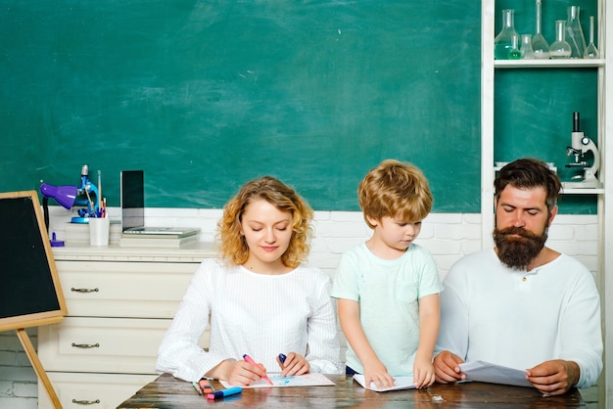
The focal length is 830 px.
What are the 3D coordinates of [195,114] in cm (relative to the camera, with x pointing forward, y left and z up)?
(396, 53, 43)

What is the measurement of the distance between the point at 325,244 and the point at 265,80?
2.68 feet

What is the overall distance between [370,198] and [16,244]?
190cm

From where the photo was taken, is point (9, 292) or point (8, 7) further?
point (8, 7)

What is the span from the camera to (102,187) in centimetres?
402

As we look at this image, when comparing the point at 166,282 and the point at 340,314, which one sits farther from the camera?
the point at 166,282

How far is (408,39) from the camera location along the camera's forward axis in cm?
383

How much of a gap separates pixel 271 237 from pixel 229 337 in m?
0.33

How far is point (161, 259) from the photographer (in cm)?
354

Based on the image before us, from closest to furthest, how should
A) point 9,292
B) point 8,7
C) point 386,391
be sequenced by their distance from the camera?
point 386,391, point 9,292, point 8,7

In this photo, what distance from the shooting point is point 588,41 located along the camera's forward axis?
373 cm

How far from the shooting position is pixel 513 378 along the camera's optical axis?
2.03m

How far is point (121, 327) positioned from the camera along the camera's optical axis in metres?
3.57

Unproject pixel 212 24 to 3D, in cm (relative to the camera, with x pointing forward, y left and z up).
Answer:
(393, 45, 85)

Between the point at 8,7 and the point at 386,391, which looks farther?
the point at 8,7

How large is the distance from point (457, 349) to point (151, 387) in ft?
3.29

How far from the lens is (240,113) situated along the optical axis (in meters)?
3.93

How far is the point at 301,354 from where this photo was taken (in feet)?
8.11

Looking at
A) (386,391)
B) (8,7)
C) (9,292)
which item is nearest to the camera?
(386,391)

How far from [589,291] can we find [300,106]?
1824mm

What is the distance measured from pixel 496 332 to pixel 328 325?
52 cm

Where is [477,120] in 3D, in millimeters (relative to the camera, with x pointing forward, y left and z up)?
(3797, -780, 382)

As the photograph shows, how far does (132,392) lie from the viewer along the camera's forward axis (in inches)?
140
